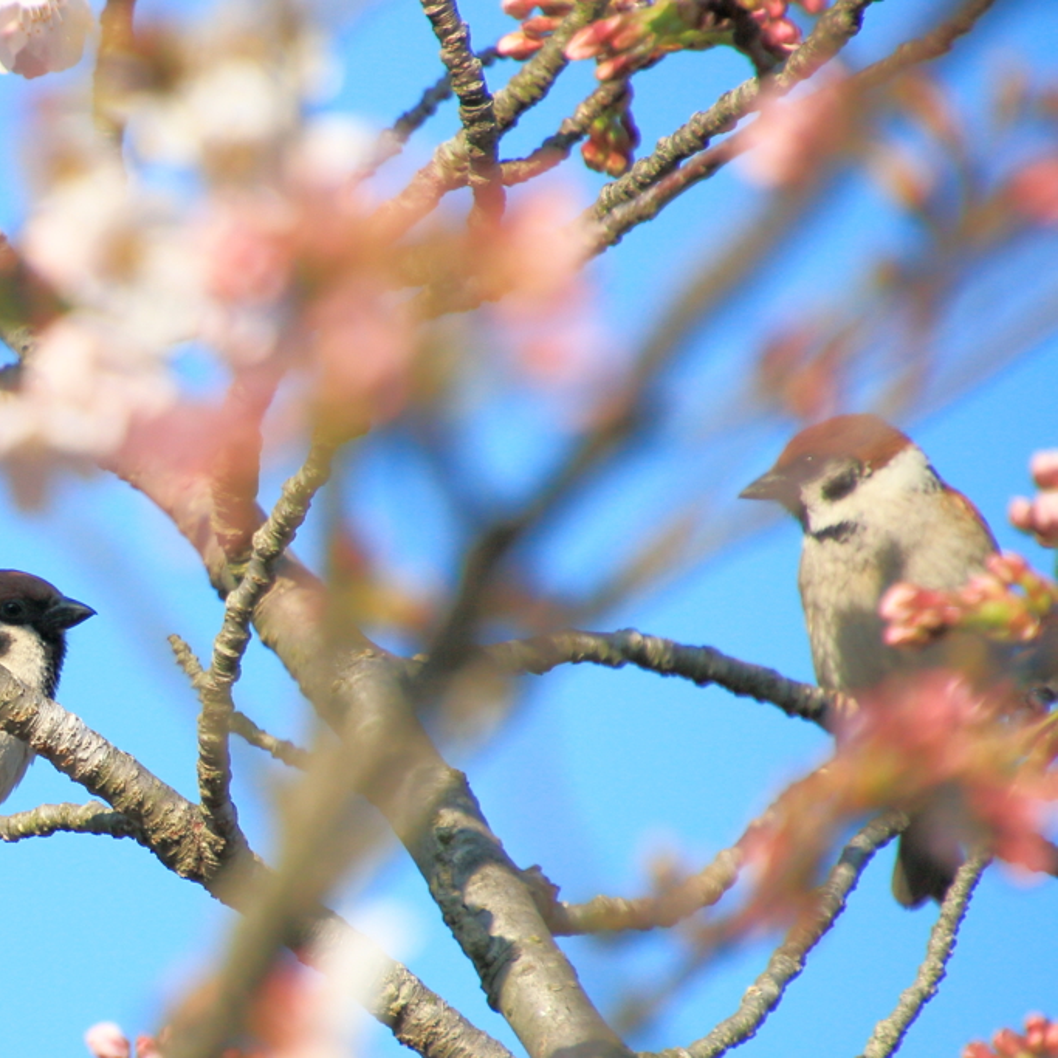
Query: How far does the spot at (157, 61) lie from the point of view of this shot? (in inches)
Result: 13.6 in
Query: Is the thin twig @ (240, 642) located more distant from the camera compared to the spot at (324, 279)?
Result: yes
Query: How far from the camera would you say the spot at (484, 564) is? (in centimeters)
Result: 32.2 cm
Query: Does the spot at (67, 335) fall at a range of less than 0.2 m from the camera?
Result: no
